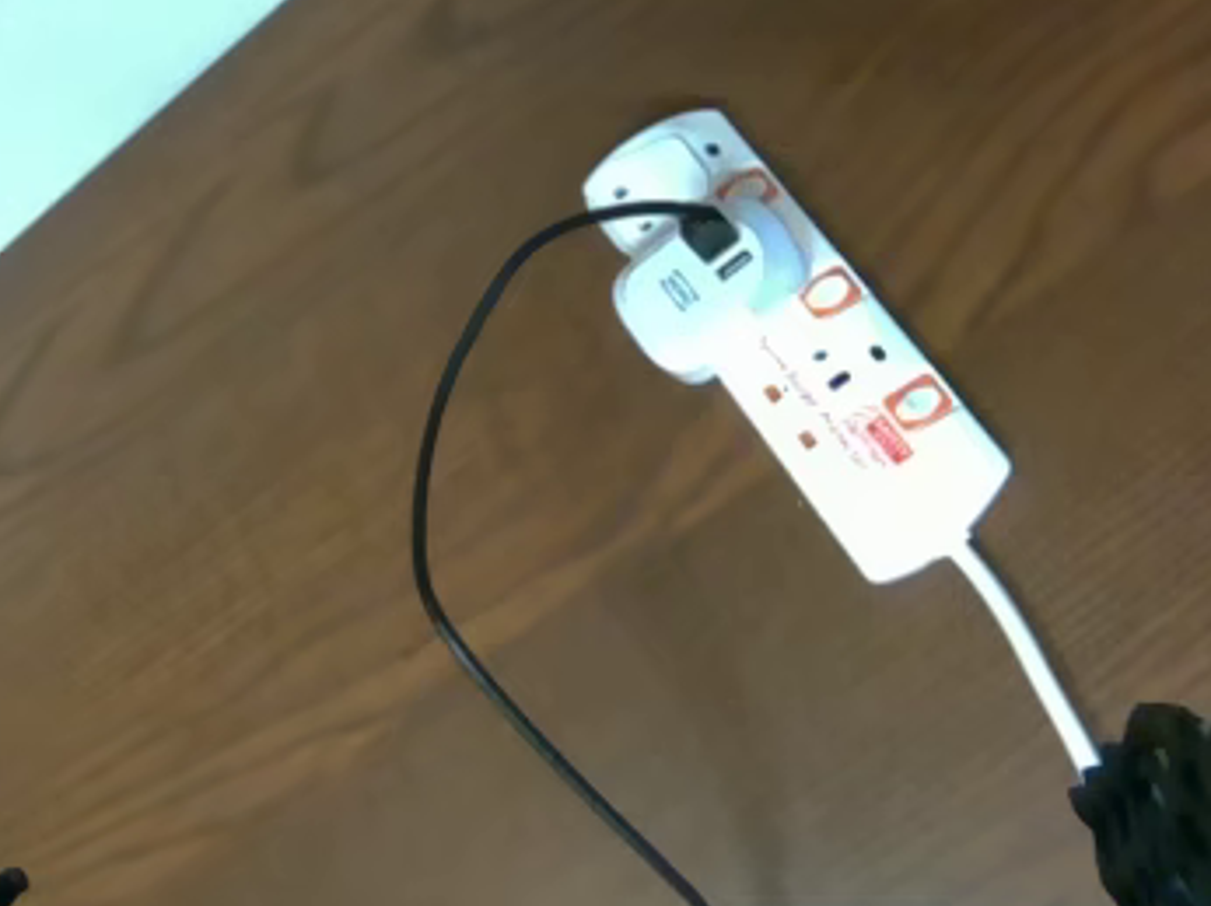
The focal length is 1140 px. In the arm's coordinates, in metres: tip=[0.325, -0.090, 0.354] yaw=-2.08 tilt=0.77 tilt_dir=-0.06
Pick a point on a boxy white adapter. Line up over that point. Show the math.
Boxy white adapter: at (750, 309)
Going straight down, the gripper lands at: (875, 748)
Offset right in the picture ≈ -0.028 m
Offset up in the picture ≈ 0.155 m
Picture right, in the arm's axes = (cos(yaw), sin(yaw)) = (cos(-2.08), sin(-2.08)) = (-0.487, -0.873)
Picture up, in the arm's axes = (-sin(yaw), cos(yaw)) = (0.873, -0.487)
Move = offset right × picture right + offset up × picture up = -0.028 × (-0.487, -0.873) + 0.155 × (0.873, -0.487) = (0.149, -0.051) m
Goal = tip + move = (0.325, -0.090) + (0.149, -0.051) = (0.474, -0.141) m
Length of the move = √(0.149² + (-0.051)²) = 0.157 m
Lined up before moving (within 0.02 m)? 0.157 ≥ 0.02, so no
